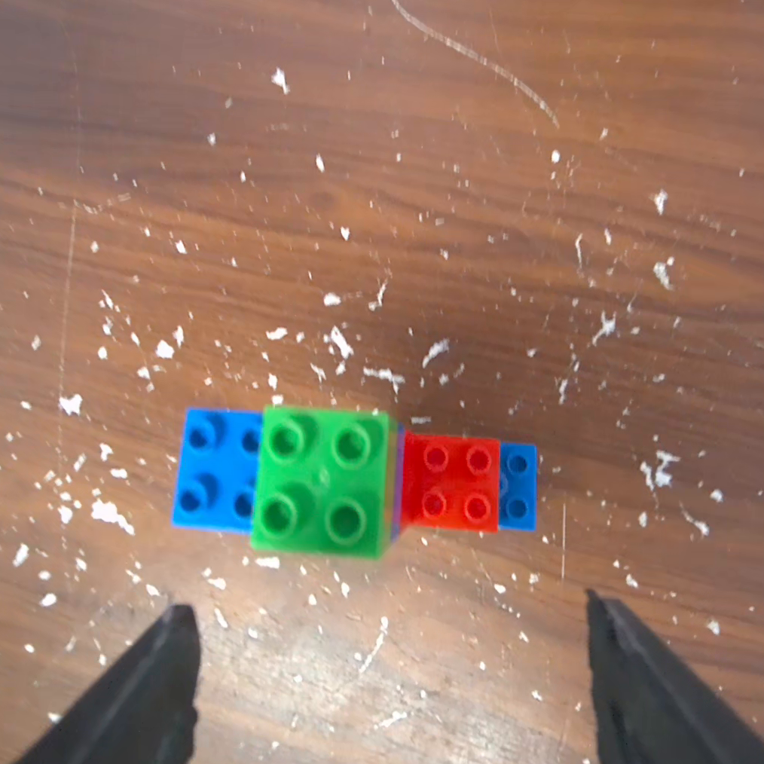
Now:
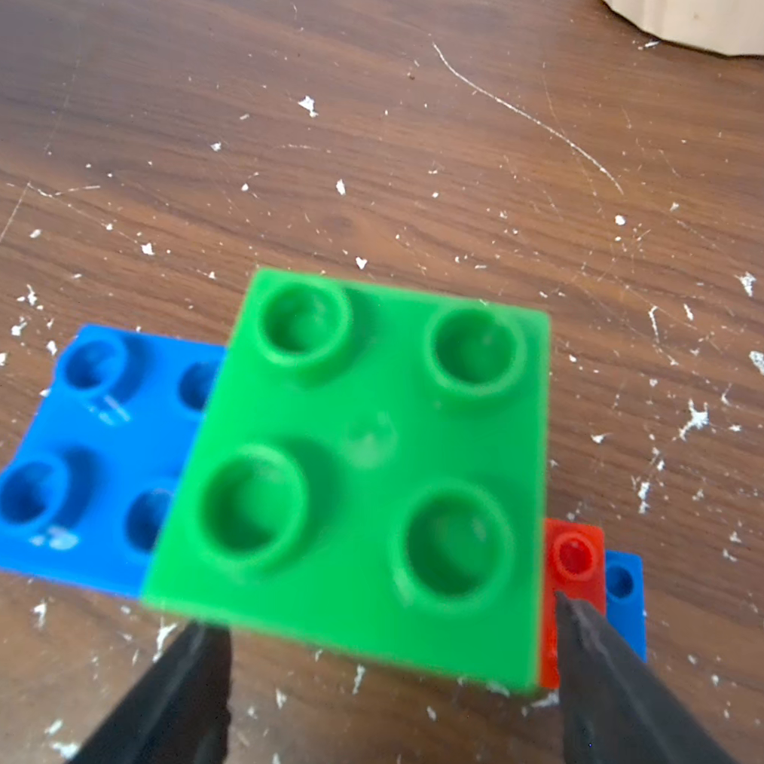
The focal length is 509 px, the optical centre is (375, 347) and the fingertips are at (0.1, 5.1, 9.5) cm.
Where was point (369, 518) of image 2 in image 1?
[319, 513]
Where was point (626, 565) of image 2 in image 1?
[521, 453]
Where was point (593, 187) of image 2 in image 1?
[533, 126]
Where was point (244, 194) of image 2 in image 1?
[243, 184]
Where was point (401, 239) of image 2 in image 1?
[374, 205]
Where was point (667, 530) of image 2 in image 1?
[578, 412]
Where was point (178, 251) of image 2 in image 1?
[204, 245]
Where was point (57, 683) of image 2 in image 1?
[202, 549]
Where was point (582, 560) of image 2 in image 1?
[483, 462]
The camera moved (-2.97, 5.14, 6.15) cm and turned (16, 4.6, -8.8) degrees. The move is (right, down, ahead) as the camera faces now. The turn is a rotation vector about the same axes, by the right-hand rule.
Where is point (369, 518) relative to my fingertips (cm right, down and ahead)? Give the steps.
Match in image 1: (319, 513)
Lens distortion: small, but non-square pixels can throw off triangulation
Depth ≈ 4.5 cm
Right of the camera = (x − centre x) × depth ÷ focal length = (369 − 375) × 4.5 ÷ 509 = -0.1 cm
Down from the camera = (y − centre y) × depth ÷ focal length = (518 − 347) × 4.5 ÷ 509 = 1.5 cm
From the fingertips = (right, down, depth) − fingertips = (-0.1, 1.5, 4.5) − (0.1, 5.1, 9.5) = (-0.2, -3.6, -5.0) cm
Would the fingertips close on that exact spot? no
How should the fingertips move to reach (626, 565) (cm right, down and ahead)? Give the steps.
Match in image 1: (521, 453)
Lens distortion: small
Without the rotation = (521, 453) rotated by (-16, -4.6, 8.8) degrees = (460, 632)
Disparity in x = 460 − 626 = -166 px
Pixels from centre = 460 − 375 = 85 px
Depth = (focal length × move right − pixels from centre × move ahead) ÷ disparity = (509 × (-2.97) − 85 × 6.15) ÷ (-166) = (-1511.73 − 522.75) ÷ (-166) = -2034.48 ÷ (-166) = 12.3 cm
Right of the camera ≈ 6.0 cm
Down from the camera ≈ 4.9 cm
From the fingertips = (right, down, depth) − fingertips = (6.0, 4.9, 12.3) − (0.1, 5.1, 9.5) = (5.9, -0.2, 2.8) cm
Would the fingertips close on that exact spot? no
